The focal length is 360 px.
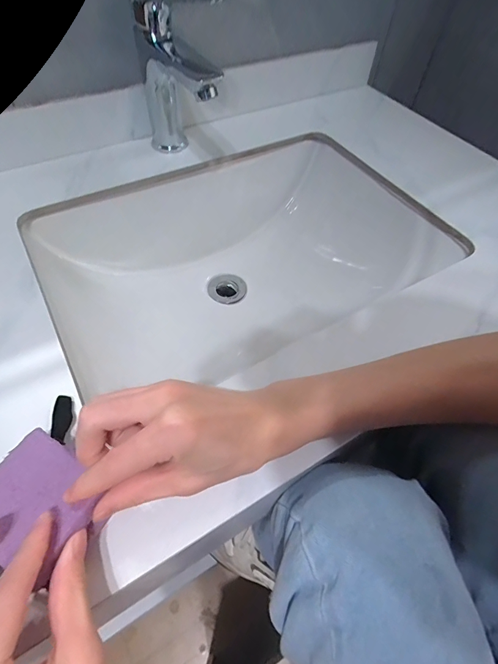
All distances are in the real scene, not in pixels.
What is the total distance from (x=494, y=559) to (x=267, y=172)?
533 millimetres

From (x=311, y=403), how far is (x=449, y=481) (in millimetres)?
136

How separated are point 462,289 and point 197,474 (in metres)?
0.31

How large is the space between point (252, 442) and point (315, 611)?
11.9cm

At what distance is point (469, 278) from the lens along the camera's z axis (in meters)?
0.36

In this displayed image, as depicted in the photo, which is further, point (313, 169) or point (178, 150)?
point (313, 169)

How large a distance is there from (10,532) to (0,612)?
0.180 feet

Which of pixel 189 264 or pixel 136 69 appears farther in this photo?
pixel 189 264

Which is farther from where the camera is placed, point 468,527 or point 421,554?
point 468,527

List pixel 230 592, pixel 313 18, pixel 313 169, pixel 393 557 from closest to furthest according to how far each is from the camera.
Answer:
pixel 393 557 → pixel 313 169 → pixel 313 18 → pixel 230 592

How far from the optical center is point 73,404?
0.911 feet

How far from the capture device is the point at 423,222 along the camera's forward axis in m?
0.45

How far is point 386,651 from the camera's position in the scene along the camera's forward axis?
209 millimetres

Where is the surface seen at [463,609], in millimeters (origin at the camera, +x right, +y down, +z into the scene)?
(136, 175, 224)

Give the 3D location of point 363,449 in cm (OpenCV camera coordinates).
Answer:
(9.5, 9.7, 29.3)

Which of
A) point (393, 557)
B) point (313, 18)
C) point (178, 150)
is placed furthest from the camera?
point (313, 18)

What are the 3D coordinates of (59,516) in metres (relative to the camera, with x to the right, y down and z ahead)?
(-0.111, 0.109, 0.208)

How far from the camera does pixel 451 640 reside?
8.43 inches

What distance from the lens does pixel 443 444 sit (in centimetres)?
27.1

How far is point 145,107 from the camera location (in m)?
0.46

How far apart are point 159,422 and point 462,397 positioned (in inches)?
7.92

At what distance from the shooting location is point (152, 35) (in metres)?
0.39

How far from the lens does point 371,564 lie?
216 mm
